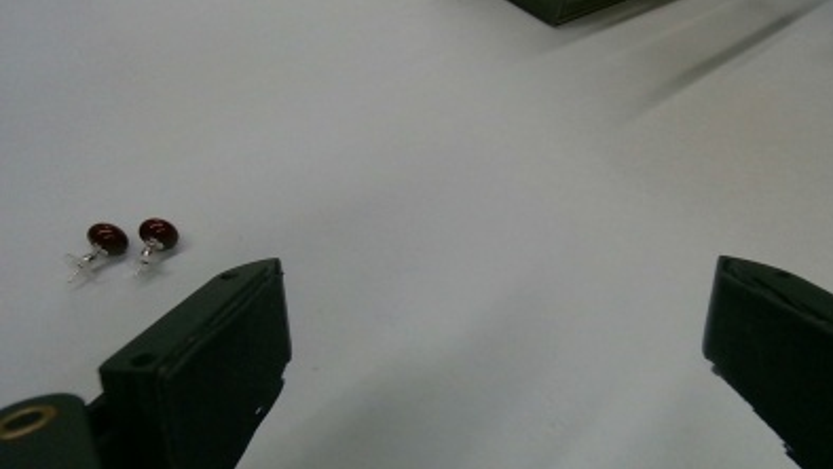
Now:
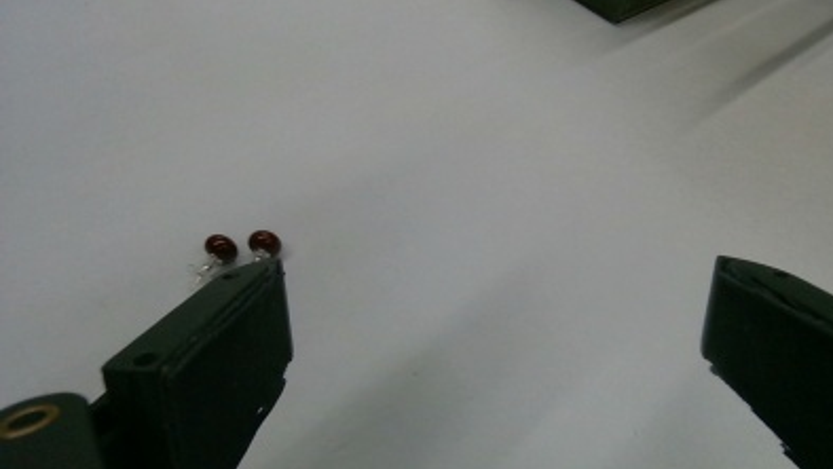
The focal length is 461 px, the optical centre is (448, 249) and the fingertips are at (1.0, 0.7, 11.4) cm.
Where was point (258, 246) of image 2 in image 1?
[150, 235]
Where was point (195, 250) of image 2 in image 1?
[81, 240]
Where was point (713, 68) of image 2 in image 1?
[649, 69]
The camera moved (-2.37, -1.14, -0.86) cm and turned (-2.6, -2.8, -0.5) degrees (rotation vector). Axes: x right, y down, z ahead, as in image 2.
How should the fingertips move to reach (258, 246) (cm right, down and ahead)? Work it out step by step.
Same point in image 1: (150, 235)
Lens distortion: small
With the camera's turn undone = (150, 235) rotated by (2.6, 2.8, 0.5) degrees = (181, 212)
Shift in x = 181 - 258 = -77 px
Pixels from centre = 181 - 448 = -267 px
Depth = (focal length * move right - pixels from centre * move ahead) / shift = (461 * (-2.37) - (-267) * (-0.86)) / (-77) = (-1092.57 - 229.62) / (-77) = -1322.19 / (-77) = 17.2 cm
Right of the camera = (x - centre x) * depth / focal length = (258 - 448) * 17.2 / 461 = -7.1 cm
Down from the camera = (y - centre y) * depth / focal length = (246 - 249) * 17.2 / 461 = -0.1 cm
From the fingertips = (right, down, depth) - fingertips = (-7.1, -0.1, 17.2) - (1.0, 0.7, 11.4) = (-8.1, -0.8, 5.8) cm
Between the fingers? no
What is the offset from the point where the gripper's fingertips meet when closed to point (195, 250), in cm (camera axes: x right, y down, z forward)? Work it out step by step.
Same point in image 1: (81, 240)
Lens distortion: small
With the camera's turn undone = (81, 240) rotated by (2.6, 2.8, 0.5) degrees = (116, 217)
Shift in x = 116 - 195 = -79 px
Pixels from centre = 116 - 448 = -332 px
Depth = (focal length * move right - pixels from centre * move ahead) / shift = (461 * (-2.37) - (-332) * (-0.86)) / (-79) = (-1092.57 - 285.52) / (-79) = -1378.09 / (-79) = 17.4 cm
Right of the camera = (x - centre x) * depth / focal length = (195 - 448) * 17.4 / 461 = -9.5 cm
Down from the camera = (y - centre y) * depth / focal length = (250 - 249) * 17.4 / 461 = 0.0 cm
From the fingertips = (right, down, depth) - fingertips = (-9.5, 0.0, 17.4) - (1.0, 0.7, 11.4) = (-10.5, -0.7, 6.0) cm
Between the fingers? no
